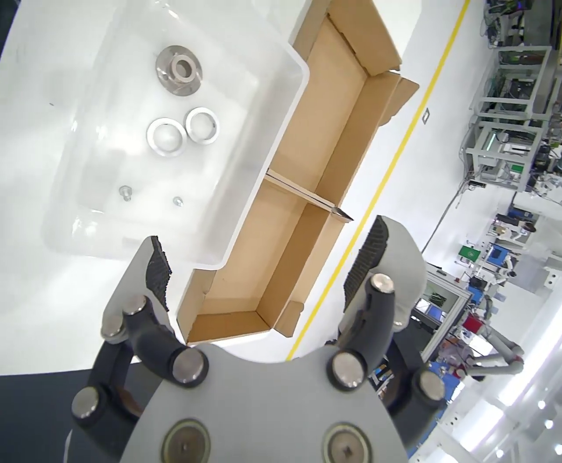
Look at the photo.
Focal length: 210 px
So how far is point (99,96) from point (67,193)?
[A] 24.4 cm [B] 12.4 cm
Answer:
[B] 12.4 cm
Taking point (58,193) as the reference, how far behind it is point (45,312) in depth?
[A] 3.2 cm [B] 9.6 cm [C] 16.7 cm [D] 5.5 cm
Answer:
[B] 9.6 cm
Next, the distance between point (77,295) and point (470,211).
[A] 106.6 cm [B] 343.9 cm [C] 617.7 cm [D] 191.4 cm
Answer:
[C] 617.7 cm
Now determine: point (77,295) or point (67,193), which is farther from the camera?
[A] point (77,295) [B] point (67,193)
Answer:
[A] point (77,295)
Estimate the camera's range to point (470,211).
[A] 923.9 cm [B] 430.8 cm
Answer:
[B] 430.8 cm
